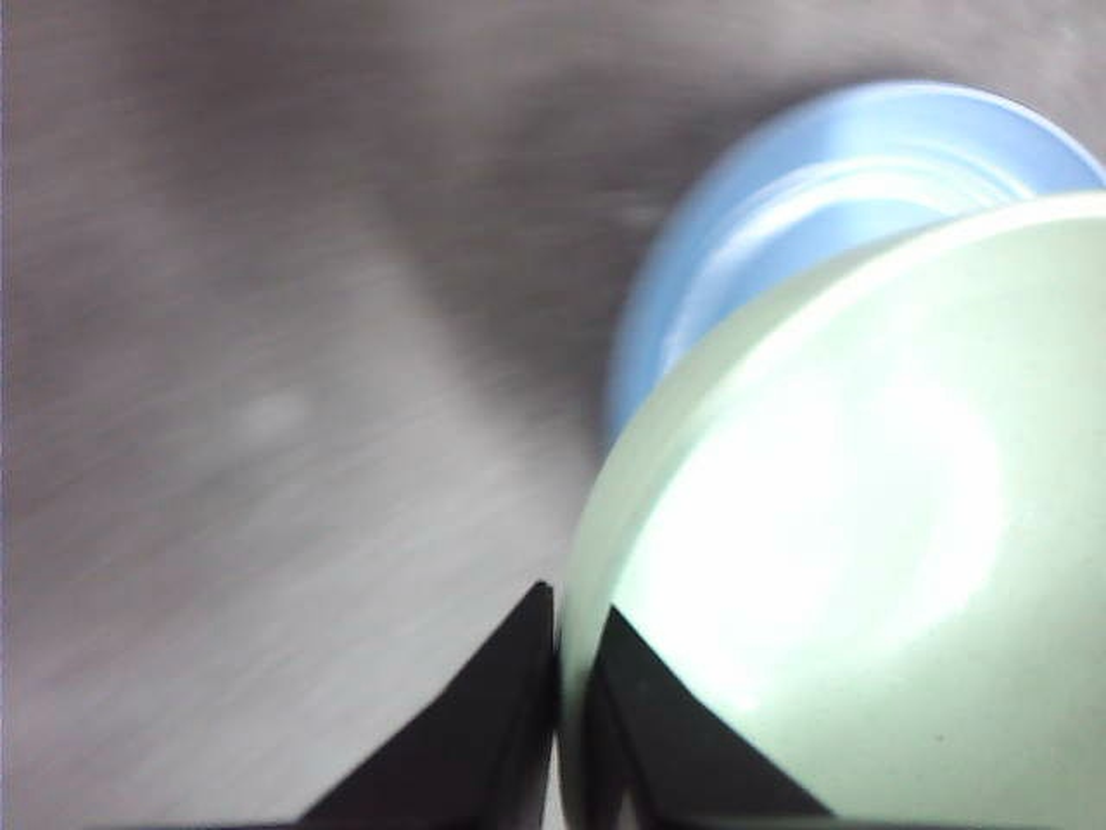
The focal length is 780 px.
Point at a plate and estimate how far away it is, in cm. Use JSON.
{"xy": [813, 208], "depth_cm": 24.8}
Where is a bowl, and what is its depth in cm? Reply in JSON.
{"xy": [864, 538], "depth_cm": 15.3}
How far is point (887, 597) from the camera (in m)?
0.158
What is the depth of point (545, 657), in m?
0.099
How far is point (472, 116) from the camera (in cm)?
23.0
